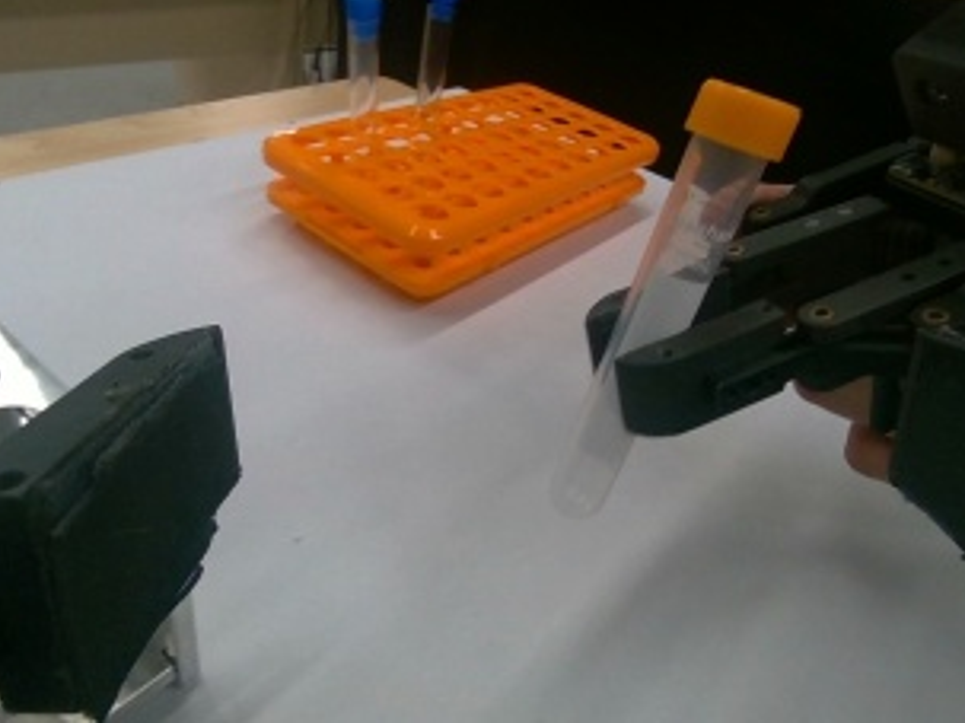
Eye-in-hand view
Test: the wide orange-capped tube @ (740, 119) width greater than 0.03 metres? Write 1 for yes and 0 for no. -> 0
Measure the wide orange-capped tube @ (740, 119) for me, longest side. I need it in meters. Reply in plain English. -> Maybe 0.019 metres.
